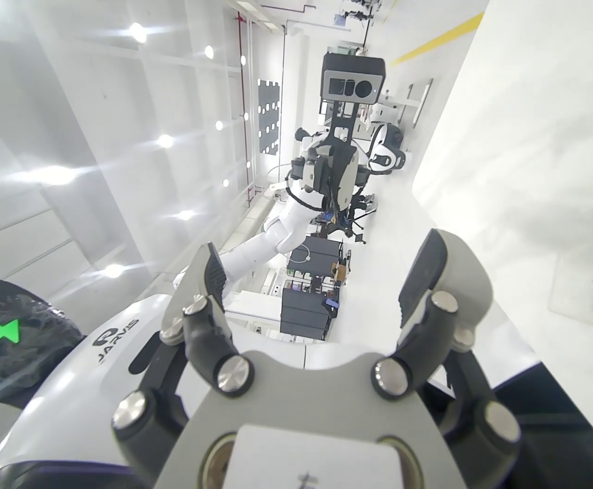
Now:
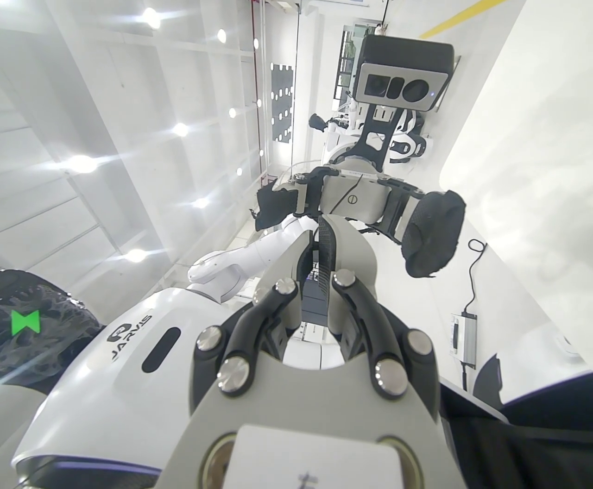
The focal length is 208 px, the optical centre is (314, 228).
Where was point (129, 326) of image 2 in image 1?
[116, 330]
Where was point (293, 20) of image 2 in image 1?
[279, 40]
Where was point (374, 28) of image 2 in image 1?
[355, 50]
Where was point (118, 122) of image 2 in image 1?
[99, 132]
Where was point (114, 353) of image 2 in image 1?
[100, 356]
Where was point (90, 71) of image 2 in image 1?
[71, 82]
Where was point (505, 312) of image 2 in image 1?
hidden
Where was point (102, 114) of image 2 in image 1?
[82, 125]
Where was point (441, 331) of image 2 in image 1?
hidden
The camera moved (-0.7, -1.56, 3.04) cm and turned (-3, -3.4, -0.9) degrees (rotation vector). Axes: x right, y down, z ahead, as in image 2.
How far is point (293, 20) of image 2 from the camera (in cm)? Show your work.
In image 1: (279, 40)
Lens distortion: small
With the camera's turn undone = (279, 40) rotated by (3, 3.4, 0.9) degrees = (293, 20)
Disparity in x = 293 - 293 = 0 px, too small to triangulate
Depth by eye ≈ 611.2 cm
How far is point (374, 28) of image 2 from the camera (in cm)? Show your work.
In image 1: (355, 50)
Lens distortion: small
With the camera's turn undone = (355, 50) rotated by (3, 3.4, 0.9) degrees = (373, 28)
Disparity in x = 373 - 374 = -1 px, too small to triangulate
Depth by eye ≈ 548.7 cm
